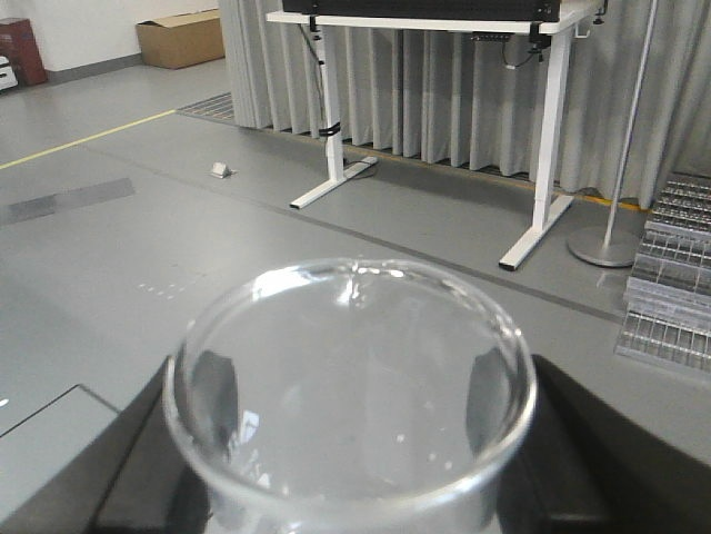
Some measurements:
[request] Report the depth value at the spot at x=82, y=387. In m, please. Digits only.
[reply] 1.7
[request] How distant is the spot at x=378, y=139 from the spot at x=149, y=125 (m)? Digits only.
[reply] 1.8
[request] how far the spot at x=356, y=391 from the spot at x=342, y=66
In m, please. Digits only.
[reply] 3.1
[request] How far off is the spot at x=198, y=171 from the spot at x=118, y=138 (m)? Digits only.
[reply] 0.9
